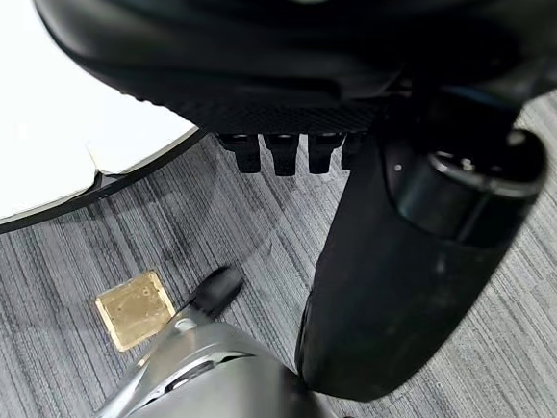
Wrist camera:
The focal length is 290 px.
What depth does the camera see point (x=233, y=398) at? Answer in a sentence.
From the look of it, point (x=233, y=398) is 11.8 centimeters from the camera.
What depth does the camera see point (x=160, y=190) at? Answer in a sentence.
From the look of it, point (x=160, y=190) is 66.0 centimeters from the camera.
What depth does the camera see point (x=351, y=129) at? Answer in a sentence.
From the look of it, point (x=351, y=129) is 7.5 centimeters from the camera.
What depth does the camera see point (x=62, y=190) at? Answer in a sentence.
From the look of it, point (x=62, y=190) is 27.3 centimeters from the camera.
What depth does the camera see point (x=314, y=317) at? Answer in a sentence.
From the look of it, point (x=314, y=317) is 7.4 centimeters from the camera.
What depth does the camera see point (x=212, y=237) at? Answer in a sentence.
From the look of it, point (x=212, y=237) is 63.9 centimeters from the camera.
